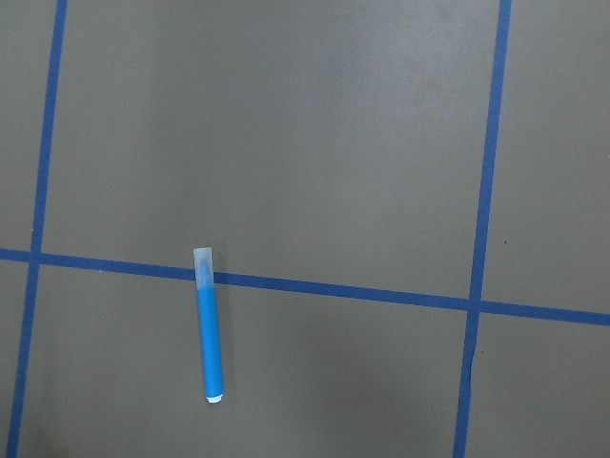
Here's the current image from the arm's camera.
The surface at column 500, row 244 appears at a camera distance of 37.9 centimetres.
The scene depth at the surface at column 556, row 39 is 38.0 centimetres.
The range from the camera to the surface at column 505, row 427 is 37.5 centimetres.
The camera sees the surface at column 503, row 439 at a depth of 37.5 centimetres.
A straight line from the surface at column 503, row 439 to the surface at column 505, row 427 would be 1.0 centimetres long.
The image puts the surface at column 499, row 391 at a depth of 37.6 centimetres.
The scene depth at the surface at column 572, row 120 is 37.8 centimetres.
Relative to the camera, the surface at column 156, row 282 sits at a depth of 39.3 centimetres.
